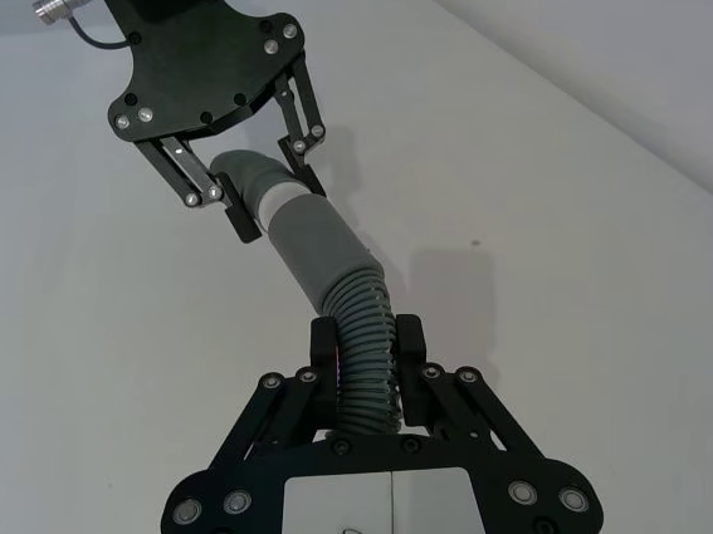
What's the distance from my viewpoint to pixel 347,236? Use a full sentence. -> From where the picture was taken, pixel 347,236 is about 7.1 in away.
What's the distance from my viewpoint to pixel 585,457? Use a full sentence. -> From where the picture was taken, pixel 585,457 is about 9.5 in away.
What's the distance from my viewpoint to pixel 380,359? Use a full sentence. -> From where the picture was taken, pixel 380,359 is about 6.3 in away.
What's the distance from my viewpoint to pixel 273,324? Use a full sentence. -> From where the picture was taken, pixel 273,324 is about 11.6 in away.
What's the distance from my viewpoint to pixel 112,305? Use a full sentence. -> From where the picture was taken, pixel 112,305 is about 11.9 in away.
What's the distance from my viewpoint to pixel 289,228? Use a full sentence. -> From where the picture was taken, pixel 289,228 is about 7.2 in away.
